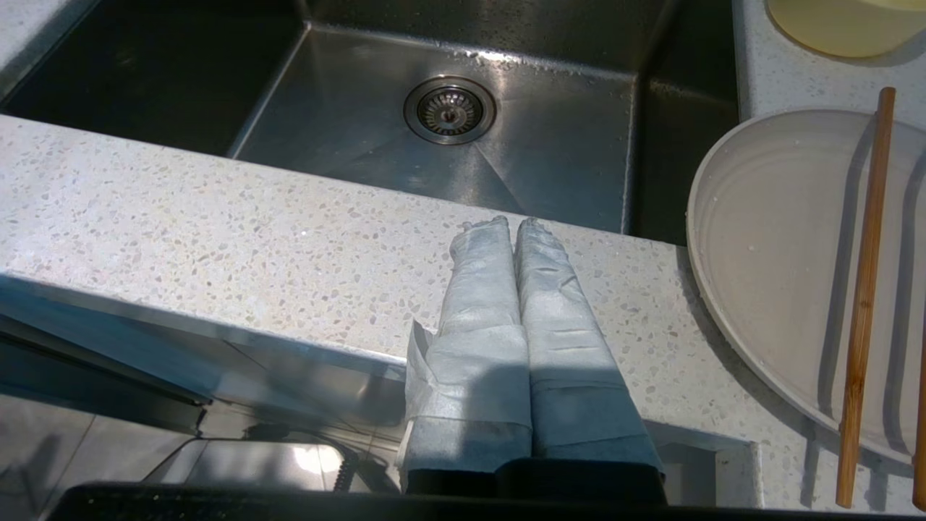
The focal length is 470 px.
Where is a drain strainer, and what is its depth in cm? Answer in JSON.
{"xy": [448, 103], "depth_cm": 59.0}
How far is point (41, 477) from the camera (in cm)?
93.7
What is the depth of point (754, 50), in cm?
32.0
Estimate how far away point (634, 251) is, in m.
0.258
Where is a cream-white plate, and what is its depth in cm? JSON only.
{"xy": [776, 201], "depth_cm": 26.5}
